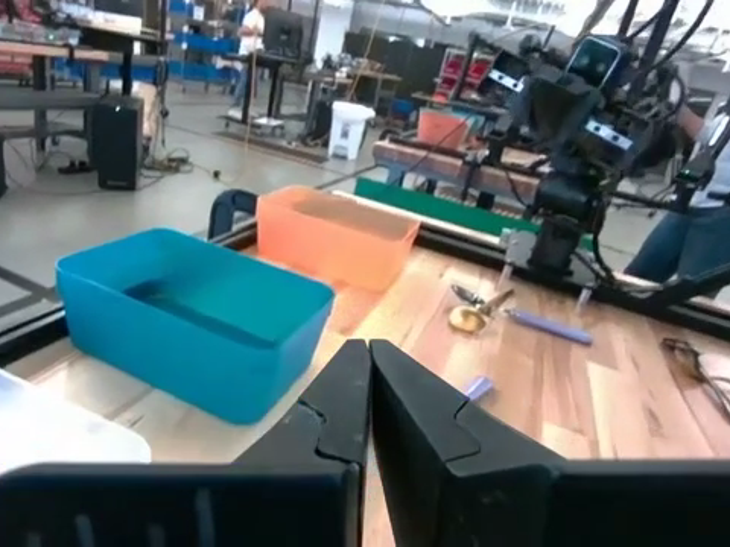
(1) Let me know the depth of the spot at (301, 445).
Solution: Close to 6.0 centimeters.
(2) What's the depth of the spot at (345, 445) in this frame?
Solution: Maybe 6.0 centimeters.
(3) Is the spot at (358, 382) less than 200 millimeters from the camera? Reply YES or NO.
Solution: YES
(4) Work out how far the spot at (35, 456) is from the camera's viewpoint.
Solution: Roughly 23.0 centimeters from the viewpoint.
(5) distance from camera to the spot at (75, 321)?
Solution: Close to 34.2 centimeters.
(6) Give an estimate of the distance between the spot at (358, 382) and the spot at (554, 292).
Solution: About 67.2 centimeters, straight-line.
